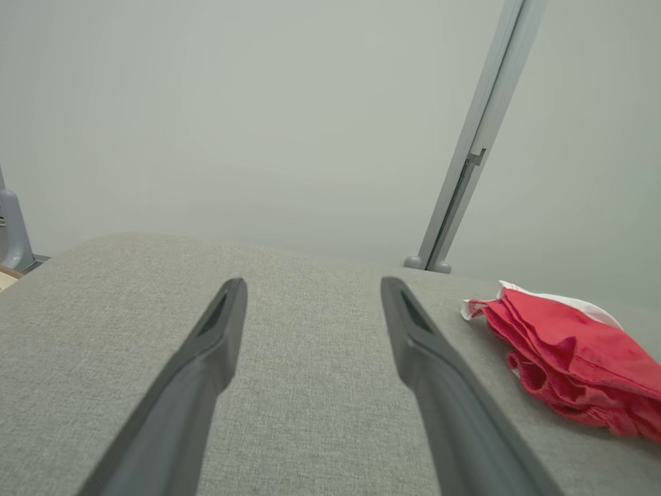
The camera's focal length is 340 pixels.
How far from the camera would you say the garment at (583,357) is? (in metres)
0.230m.
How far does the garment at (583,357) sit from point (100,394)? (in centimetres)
33.0cm.
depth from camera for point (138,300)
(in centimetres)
30.8cm.
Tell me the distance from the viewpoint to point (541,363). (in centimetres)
25.6cm.
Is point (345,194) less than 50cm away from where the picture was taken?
No.
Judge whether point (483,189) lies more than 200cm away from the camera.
No.
